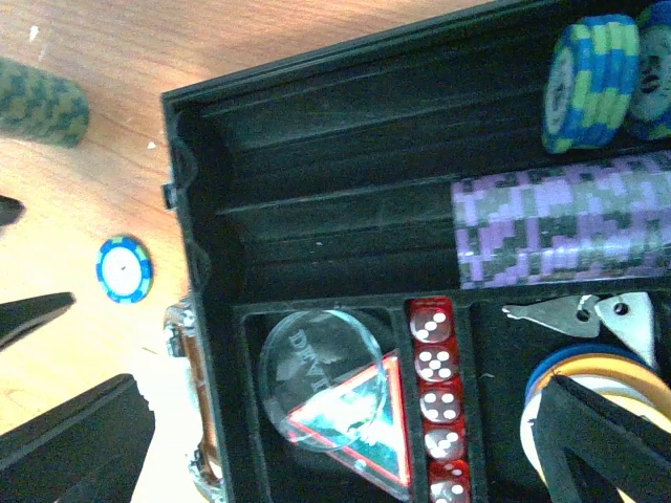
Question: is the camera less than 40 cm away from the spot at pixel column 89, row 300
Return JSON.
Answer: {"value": true}

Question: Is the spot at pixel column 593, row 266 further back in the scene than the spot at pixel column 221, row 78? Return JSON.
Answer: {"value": false}

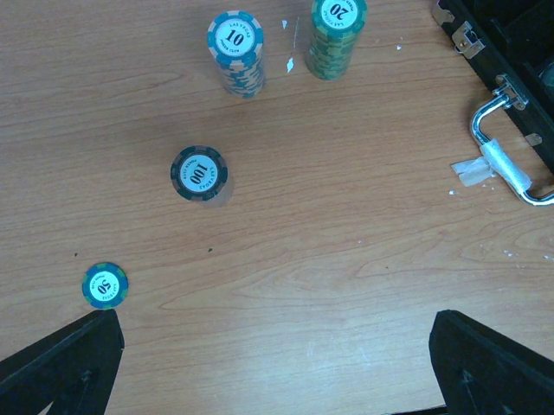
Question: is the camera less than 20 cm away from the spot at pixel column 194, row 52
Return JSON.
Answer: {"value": false}

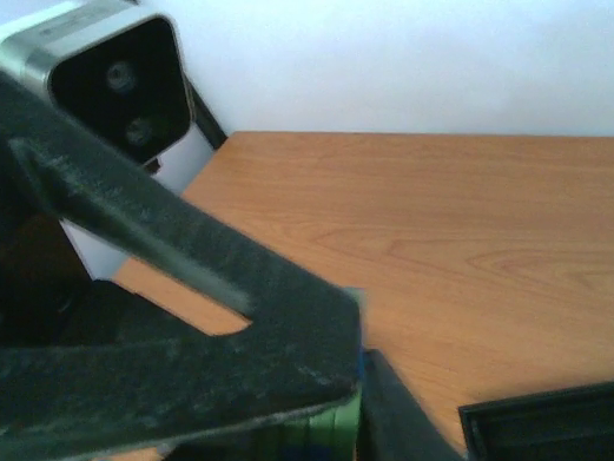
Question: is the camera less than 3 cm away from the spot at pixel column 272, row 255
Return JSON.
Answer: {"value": false}

